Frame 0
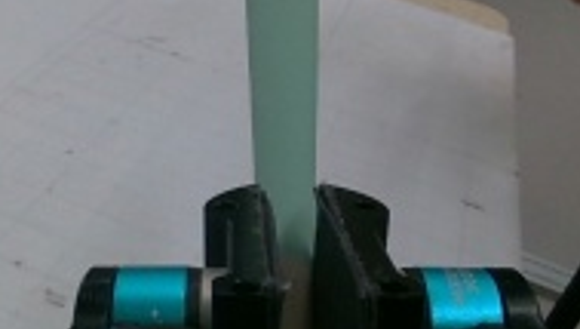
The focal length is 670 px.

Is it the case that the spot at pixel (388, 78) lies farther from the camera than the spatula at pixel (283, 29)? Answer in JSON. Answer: {"result": true}
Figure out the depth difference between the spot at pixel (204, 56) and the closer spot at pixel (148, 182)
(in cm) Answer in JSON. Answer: {"result_cm": 10.1}
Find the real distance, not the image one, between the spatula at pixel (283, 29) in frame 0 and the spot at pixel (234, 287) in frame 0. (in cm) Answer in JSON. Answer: {"result_cm": 5.2}
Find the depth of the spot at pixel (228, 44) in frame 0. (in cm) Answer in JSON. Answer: {"result_cm": 39.8}
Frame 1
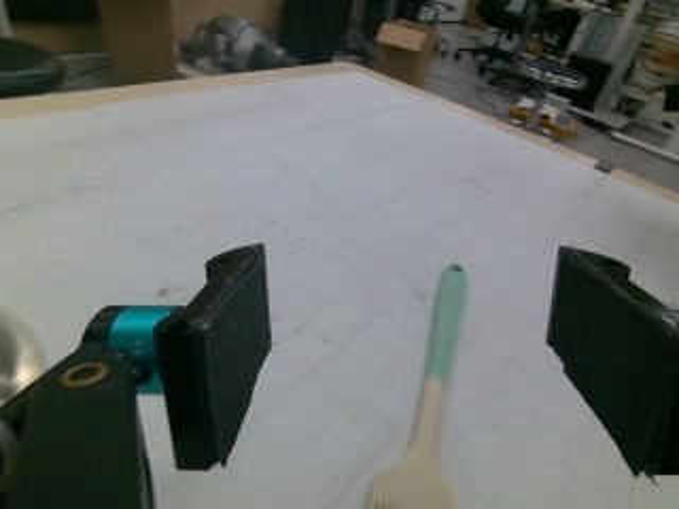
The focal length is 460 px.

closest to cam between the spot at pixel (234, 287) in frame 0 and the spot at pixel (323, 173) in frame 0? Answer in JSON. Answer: {"result": "spot at pixel (234, 287) in frame 0"}
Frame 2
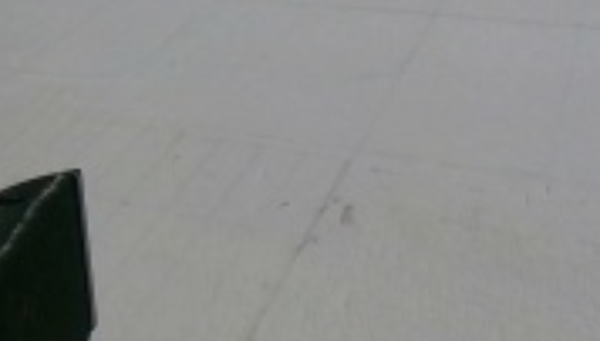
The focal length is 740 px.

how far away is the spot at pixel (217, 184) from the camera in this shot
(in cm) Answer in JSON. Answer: {"result_cm": 29.5}
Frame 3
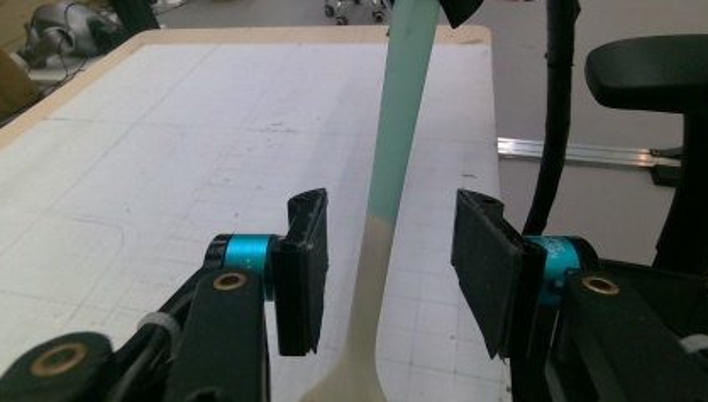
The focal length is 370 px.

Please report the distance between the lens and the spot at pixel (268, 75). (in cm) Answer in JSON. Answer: {"result_cm": 44.5}
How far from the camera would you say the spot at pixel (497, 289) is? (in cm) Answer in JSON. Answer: {"result_cm": 8.1}
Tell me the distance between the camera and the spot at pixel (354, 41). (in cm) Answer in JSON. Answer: {"result_cm": 49.4}
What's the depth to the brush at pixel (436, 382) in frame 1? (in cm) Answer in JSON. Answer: {"result_cm": 22.7}
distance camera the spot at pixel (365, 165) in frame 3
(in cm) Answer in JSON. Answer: {"result_cm": 31.5}
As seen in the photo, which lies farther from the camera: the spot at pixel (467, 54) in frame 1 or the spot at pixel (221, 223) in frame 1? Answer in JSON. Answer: {"result": "spot at pixel (467, 54) in frame 1"}
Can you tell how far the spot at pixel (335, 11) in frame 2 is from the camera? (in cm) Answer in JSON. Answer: {"result_cm": 40.8}
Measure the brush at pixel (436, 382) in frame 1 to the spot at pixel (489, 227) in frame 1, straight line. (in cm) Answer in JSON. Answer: {"result_cm": 18.0}
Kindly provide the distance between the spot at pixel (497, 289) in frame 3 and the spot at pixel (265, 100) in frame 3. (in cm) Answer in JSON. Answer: {"result_cm": 37.4}
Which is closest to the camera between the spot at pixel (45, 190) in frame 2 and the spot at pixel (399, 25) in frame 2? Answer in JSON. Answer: {"result": "spot at pixel (45, 190) in frame 2"}
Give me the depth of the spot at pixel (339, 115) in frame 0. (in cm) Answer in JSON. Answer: {"result_cm": 36.3}
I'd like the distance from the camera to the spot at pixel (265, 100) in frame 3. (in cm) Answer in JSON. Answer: {"result_cm": 40.7}
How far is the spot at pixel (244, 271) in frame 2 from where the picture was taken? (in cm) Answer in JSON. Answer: {"result_cm": 25.3}
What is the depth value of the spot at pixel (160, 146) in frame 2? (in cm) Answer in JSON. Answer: {"result_cm": 32.0}
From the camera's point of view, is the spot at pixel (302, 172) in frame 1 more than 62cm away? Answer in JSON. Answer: {"result": false}
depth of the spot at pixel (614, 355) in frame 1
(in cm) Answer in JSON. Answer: {"result_cm": 7.9}
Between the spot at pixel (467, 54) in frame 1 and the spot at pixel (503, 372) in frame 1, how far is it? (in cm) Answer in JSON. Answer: {"result_cm": 463.2}
